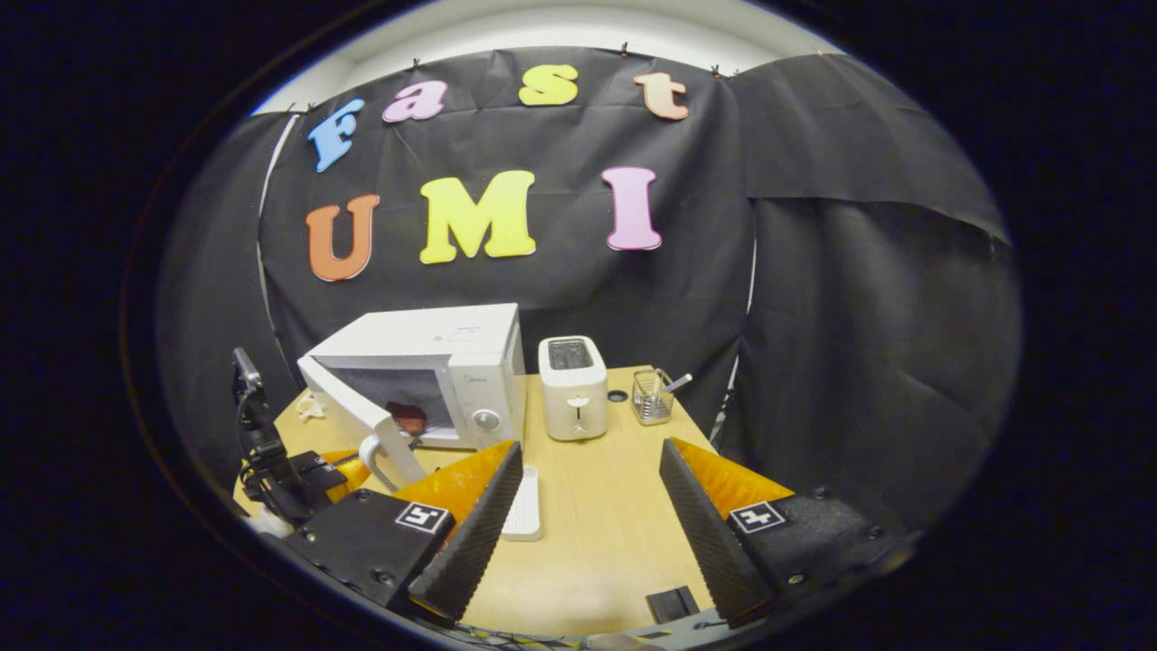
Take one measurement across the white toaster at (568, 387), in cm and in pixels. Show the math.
True span ≈ 11.6 cm
Endpoints: (542, 391), (606, 383)
Span in the image = √((606 − 542)² + (391 − 383)²) = 64 px
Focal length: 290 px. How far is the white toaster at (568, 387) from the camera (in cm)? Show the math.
Depth = focal length × true span / span in the image = 290 × 11.6 / 64 = 52.6 cm
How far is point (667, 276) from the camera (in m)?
0.880
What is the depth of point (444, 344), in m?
0.444
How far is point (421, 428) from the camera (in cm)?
49.2
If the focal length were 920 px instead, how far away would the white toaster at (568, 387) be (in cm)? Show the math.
Depth = focal length × true span / span in the image = 920 × 11.6 / 64 = 166.8 cm
